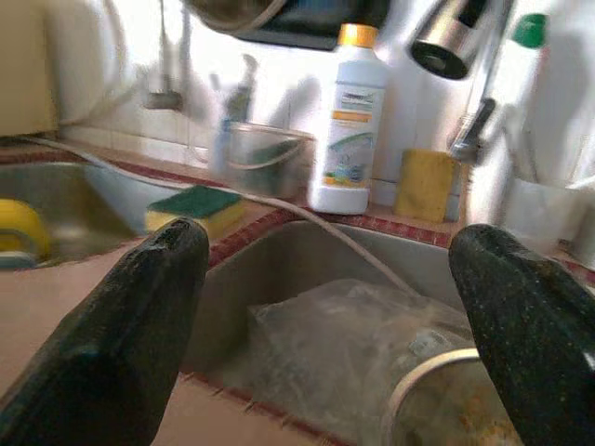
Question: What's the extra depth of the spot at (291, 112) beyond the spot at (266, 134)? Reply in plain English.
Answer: 90 mm more distance.

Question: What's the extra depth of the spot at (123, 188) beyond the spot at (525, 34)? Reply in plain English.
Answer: 240 mm more distance.

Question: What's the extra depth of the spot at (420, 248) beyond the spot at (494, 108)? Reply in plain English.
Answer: 68 mm more distance.

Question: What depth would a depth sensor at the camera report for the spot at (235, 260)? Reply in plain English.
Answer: Close to 371 mm.

